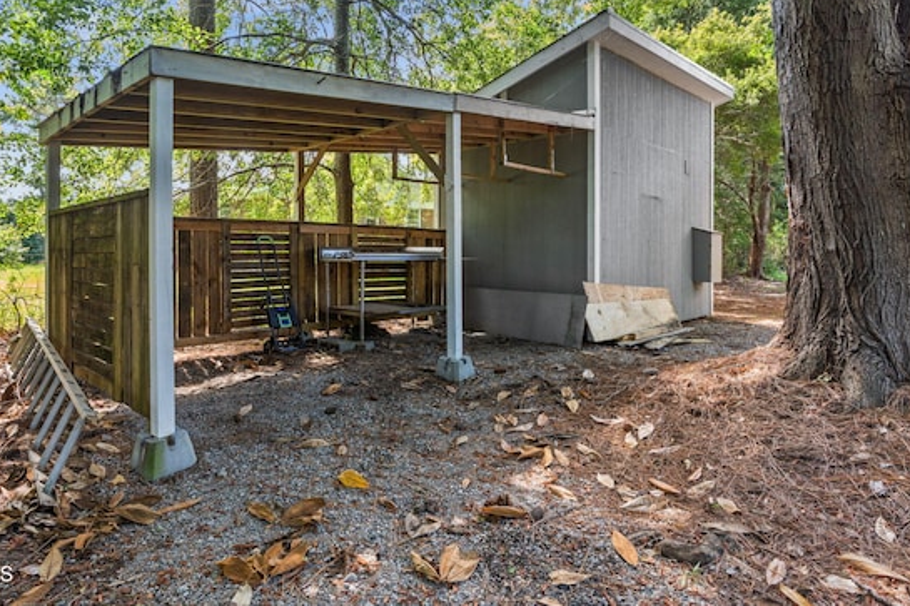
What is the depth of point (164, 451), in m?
2.914
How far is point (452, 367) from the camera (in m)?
4.652
